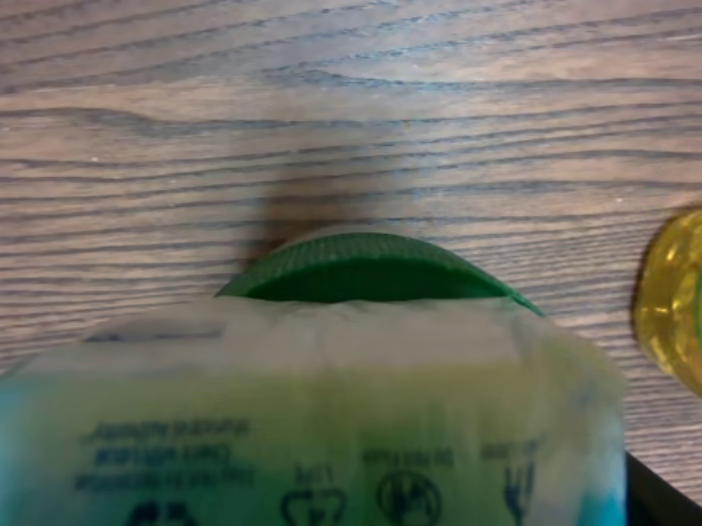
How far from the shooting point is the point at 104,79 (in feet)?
0.46

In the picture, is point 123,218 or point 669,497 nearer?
point 669,497

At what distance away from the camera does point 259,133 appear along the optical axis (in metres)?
0.14

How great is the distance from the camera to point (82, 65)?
0.455ft

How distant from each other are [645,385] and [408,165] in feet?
0.37

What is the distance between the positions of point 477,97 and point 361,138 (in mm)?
37

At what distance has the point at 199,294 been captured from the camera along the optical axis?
15.1 centimetres

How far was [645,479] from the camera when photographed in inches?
2.47

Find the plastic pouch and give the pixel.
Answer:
[294,402]

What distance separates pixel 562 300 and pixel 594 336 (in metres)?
0.02

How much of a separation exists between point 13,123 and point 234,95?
65 mm

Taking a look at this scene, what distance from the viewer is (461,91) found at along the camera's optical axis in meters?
0.14

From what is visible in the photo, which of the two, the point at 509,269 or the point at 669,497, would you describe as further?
the point at 509,269

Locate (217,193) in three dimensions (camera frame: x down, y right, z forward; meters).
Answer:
(-0.021, -0.041, 0.146)

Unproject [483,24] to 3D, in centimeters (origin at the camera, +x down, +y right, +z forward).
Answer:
(-7.1, 3.9, 13.9)

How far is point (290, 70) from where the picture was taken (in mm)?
140

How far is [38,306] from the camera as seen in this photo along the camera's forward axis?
15.1 cm
